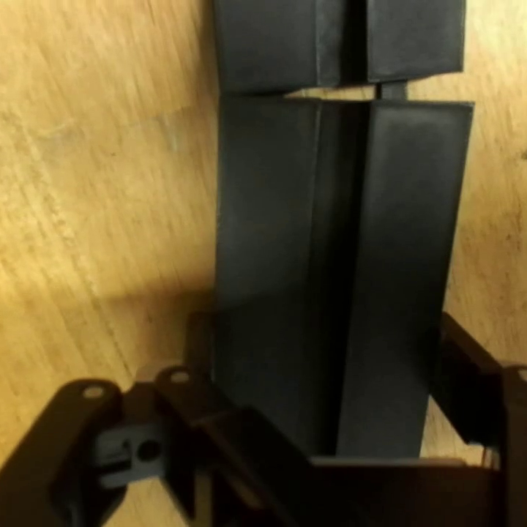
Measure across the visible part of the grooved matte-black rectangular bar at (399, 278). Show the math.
True size ≈ 2.5 cm
Edge pixels: (355, 273), (445, 284)
Apparent size = √((445 − 355)² + (284 − 273)²) = 91 px
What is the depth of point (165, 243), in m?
0.16
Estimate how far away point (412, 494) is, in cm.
8.9
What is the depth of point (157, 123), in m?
0.15
